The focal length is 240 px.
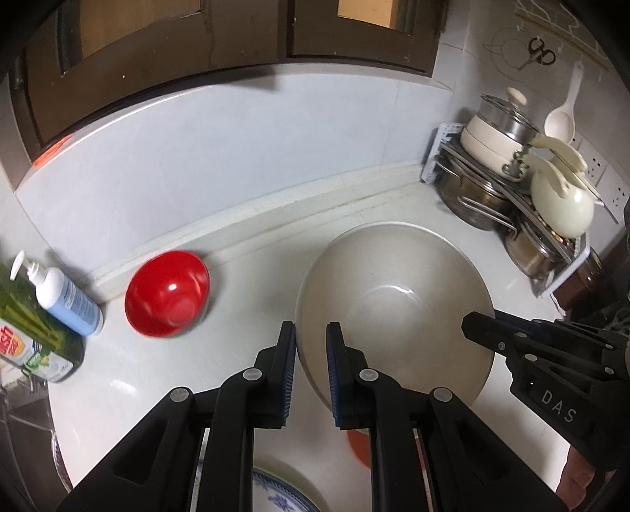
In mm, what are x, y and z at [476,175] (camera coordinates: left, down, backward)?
(-317, -178, -365)

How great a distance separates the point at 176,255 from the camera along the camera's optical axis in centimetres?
27.8

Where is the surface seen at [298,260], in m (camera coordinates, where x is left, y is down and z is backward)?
(0.020, -0.011, -0.360)

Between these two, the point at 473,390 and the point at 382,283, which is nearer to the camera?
the point at 473,390

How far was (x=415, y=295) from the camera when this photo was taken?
17.2 cm

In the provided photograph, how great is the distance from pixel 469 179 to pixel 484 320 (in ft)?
1.28

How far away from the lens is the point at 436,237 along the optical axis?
145 millimetres

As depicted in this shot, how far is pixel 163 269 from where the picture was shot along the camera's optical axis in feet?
0.92

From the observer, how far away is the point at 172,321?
0.28 metres

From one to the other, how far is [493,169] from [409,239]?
1.238ft

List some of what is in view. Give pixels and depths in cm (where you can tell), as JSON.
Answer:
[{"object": "large beige bowl", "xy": [393, 310], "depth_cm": 16.9}, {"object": "small red bowl", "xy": [167, 294], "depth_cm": 28.7}, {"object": "green detergent bottle", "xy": [35, 338]}, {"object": "blue-patterned plate", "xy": [284, 492]}, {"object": "blue pump bottle", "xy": [63, 295]}]

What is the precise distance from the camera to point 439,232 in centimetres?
41.8

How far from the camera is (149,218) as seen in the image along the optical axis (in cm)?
26.7

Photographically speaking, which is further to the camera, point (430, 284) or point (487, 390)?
point (487, 390)

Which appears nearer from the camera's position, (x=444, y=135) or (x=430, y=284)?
(x=430, y=284)

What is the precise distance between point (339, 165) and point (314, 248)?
149mm

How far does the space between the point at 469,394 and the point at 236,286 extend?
0.30 m

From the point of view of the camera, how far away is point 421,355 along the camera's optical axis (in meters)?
0.15
